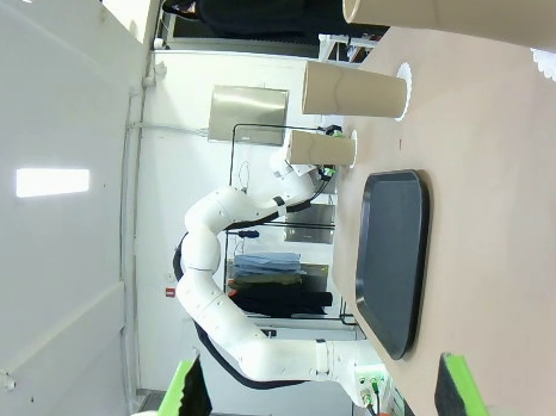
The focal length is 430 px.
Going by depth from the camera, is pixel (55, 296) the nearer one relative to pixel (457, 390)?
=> Nope.
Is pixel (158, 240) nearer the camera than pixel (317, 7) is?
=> Nope.
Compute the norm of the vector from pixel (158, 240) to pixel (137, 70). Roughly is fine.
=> 1.7m.
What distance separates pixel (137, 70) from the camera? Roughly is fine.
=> 4.1m.
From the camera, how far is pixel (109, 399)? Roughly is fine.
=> 3.7m.
